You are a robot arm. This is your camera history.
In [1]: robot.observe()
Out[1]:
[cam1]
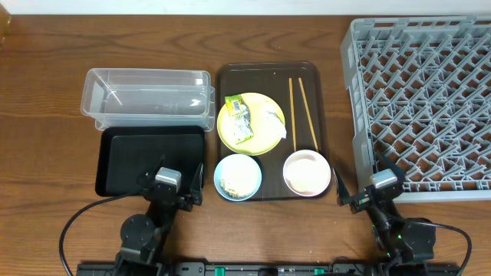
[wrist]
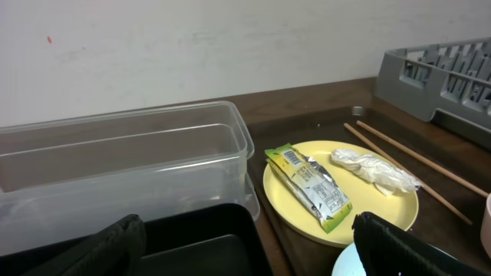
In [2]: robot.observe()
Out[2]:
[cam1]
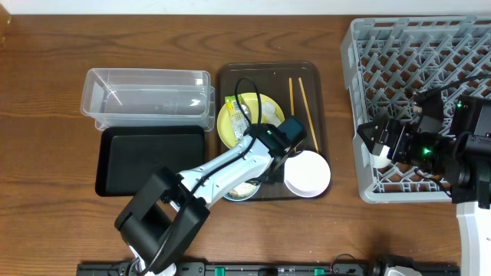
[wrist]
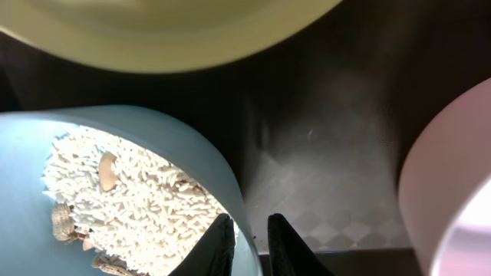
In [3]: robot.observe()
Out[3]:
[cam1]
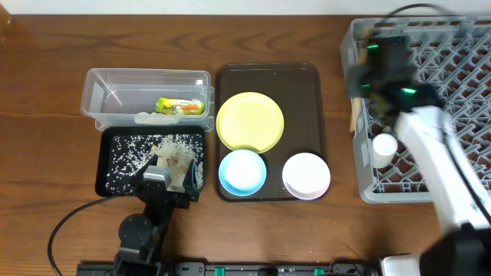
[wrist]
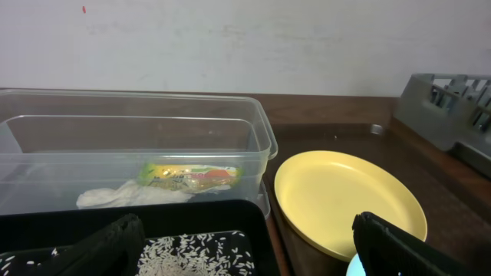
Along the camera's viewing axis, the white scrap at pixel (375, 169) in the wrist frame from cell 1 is 12.6 in out.
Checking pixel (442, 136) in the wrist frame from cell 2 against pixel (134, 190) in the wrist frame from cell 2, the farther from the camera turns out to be pixel (134, 190) in the wrist frame from cell 2.
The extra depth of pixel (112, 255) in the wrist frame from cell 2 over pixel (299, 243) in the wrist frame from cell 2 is 2.2 in.
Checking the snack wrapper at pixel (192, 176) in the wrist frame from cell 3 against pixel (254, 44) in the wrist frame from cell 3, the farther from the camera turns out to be pixel (254, 44) in the wrist frame from cell 3.
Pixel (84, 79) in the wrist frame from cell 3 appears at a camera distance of 21.0 in.
